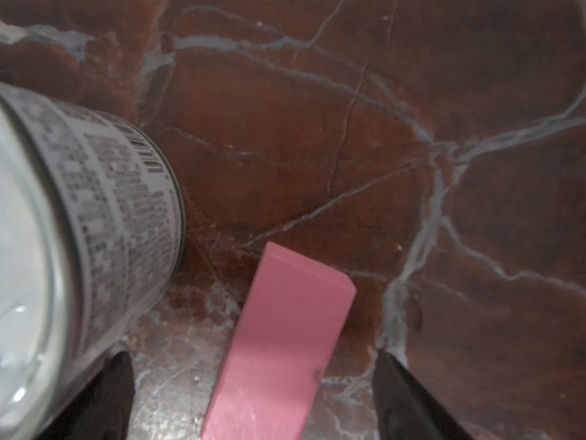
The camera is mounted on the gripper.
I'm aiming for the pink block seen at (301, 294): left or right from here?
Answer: right
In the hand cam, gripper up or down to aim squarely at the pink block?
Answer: up
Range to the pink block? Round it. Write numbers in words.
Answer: nine centimetres
